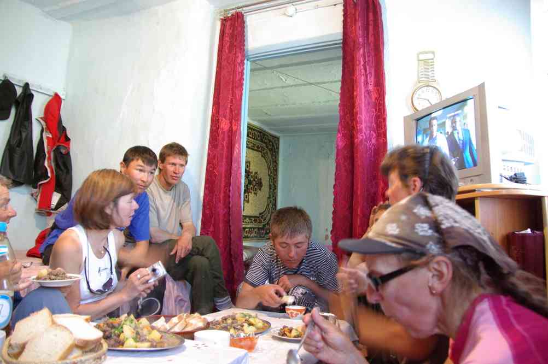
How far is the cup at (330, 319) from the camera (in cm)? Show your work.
Endpoints: (319, 312), (338, 324)
Actual size ≈ 8.3 cm
Apparent size = sqrt((338 - 319)^2 + (324 - 312)^2) = 22 px
Focal length ≈ 410 px
Distance from the camera = focal length * actual size / apparent size = 410 * 8.3 / 22 = 154.7 cm
